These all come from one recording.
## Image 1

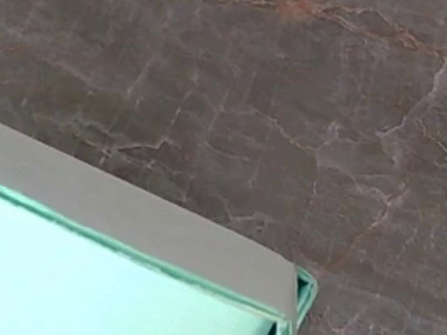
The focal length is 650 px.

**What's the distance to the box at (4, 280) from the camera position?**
approximately 101 mm

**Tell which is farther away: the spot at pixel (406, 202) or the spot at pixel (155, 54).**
the spot at pixel (155, 54)

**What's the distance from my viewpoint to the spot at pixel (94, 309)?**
approximately 100 mm

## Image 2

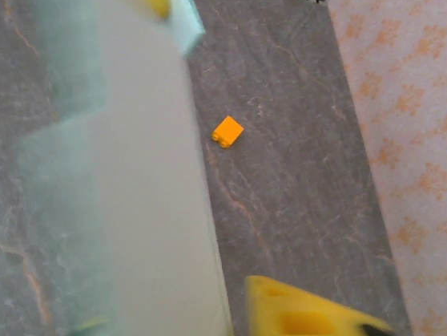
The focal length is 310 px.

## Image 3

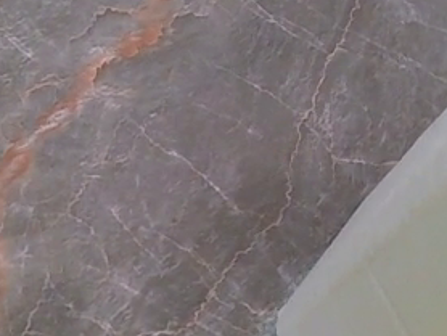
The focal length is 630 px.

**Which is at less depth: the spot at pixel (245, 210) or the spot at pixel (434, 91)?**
the spot at pixel (245, 210)

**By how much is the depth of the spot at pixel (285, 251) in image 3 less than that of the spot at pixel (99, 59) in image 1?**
112 mm

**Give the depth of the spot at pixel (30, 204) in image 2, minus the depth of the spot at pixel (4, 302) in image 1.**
251 mm

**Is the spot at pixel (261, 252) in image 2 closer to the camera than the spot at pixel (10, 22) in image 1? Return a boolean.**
false

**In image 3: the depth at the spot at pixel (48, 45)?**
approximately 146 mm

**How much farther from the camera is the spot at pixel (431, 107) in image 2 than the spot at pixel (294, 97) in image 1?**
238 mm

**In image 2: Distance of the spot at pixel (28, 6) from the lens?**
approximately 436 mm

